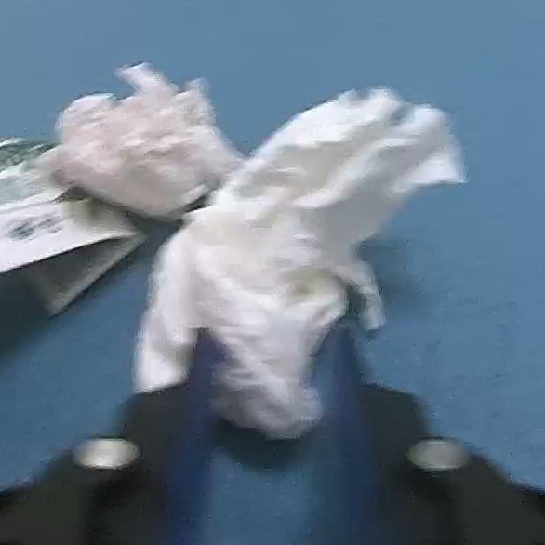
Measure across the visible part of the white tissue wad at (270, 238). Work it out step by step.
Physical size ≈ 5.4 cm
Endpoints: (207, 202), (381, 303)
Apparent size = sqrt((381 - 207)^2 + (303 - 202)^2) = 201 px
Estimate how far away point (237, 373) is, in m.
0.123
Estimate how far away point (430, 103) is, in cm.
22.0
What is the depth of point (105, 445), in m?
0.079
